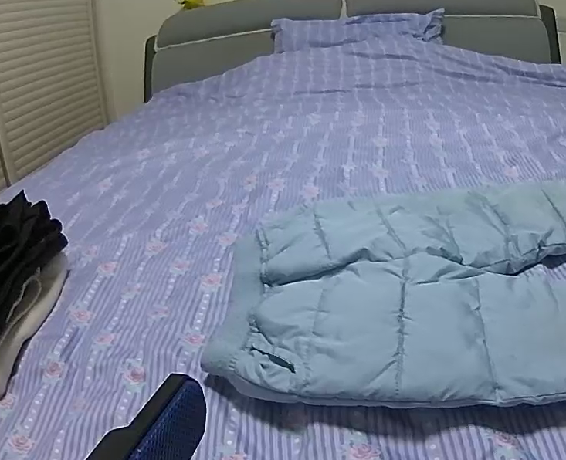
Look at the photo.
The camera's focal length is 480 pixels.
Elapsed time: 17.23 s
Input: By what amount is the point at (303, 22) deeper than the point at (430, 295), in m? Answer in a sentence.
Output: The point at (303, 22) sits 1.475 m further back.
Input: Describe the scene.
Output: A light blue quilted garment lies on a bed with purple striped, floral bedding. Dark and white fabric is piled at the left edge, and a blue and black gripper part shows at the bottom. A pillow and a grey padded headboard are at the far end.
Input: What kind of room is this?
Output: It looks like a bedroom.
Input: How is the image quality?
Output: Slightly soft, with dim indoor light.
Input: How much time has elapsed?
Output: The elapsed time is 17.23 seconds.
Input: Compare the point at (239, 411) with the point at (546, 205): which one is closer to the camera? Answer in a sentence.
Output: It's the point at (239, 411).
Input: I need the actual distance from the matching pillow at (357, 32) to the pants at (485, 306), not the on-screen one. (in m) Tell me briefly.
Output: About 1.632 m apart.
Input: Does the matching pillow at (357, 32) lie farther from the camera than the pants at (485, 306)? (yes/no)
Output: Yes
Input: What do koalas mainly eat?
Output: Koalas mainly eat eucalyptus leaves.
